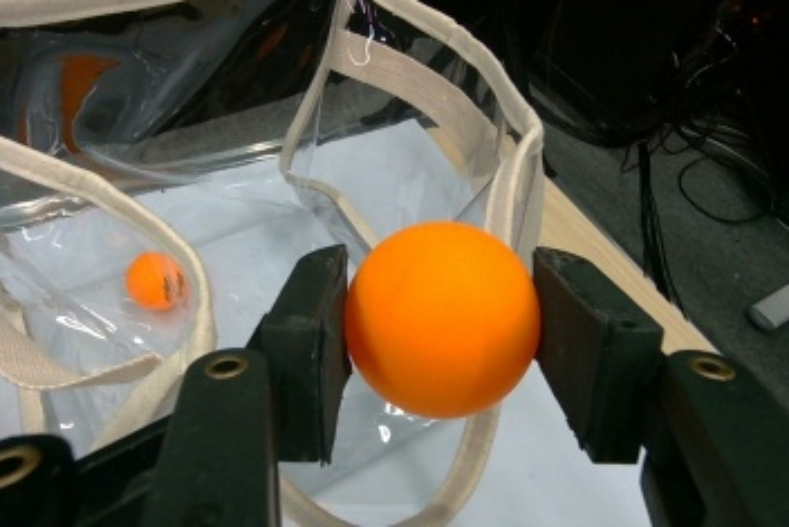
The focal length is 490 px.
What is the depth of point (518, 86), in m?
1.445
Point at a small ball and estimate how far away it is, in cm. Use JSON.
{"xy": [155, 281], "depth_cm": 31.3}
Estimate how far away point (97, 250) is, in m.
0.355
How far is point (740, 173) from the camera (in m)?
1.522
